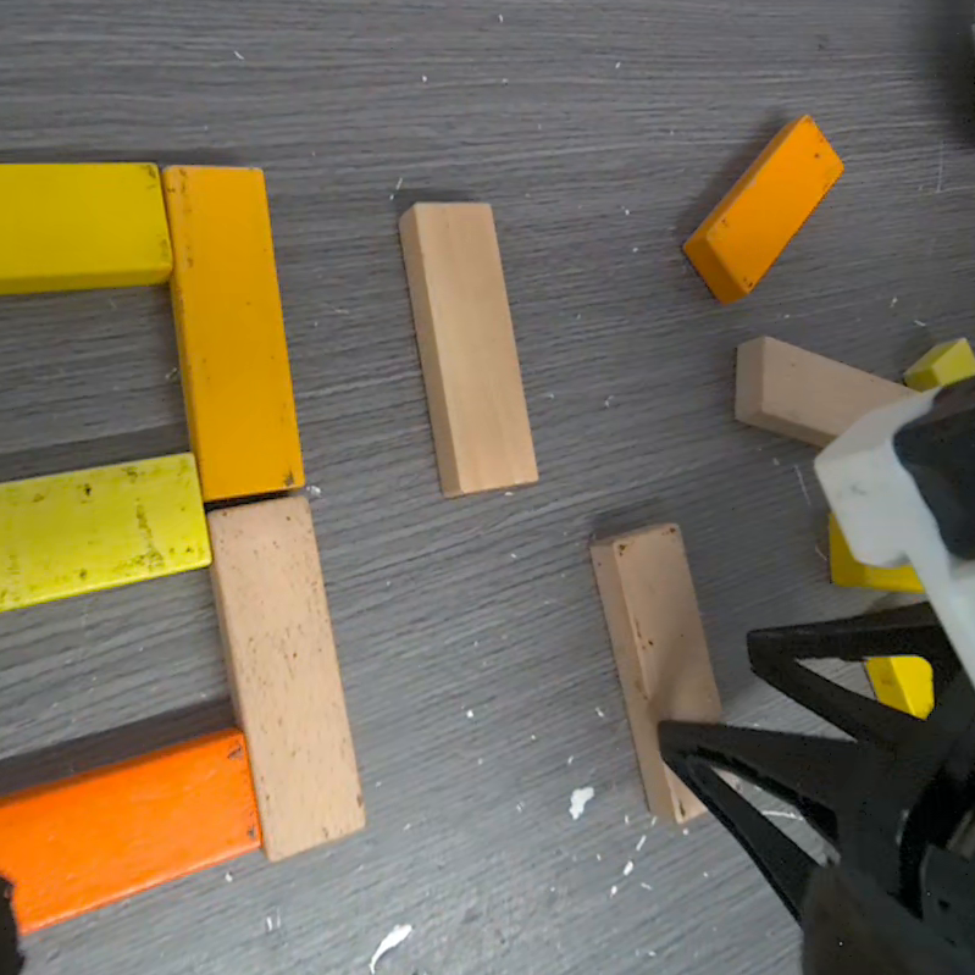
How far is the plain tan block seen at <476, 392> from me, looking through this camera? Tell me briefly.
26.4 cm or so.

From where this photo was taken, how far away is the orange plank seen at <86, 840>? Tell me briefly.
About 20.1 cm from the camera.

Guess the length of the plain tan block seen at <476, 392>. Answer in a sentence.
My estimate is 8.9 cm.

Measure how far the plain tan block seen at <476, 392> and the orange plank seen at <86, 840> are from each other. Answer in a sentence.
It comes to 16.2 cm.

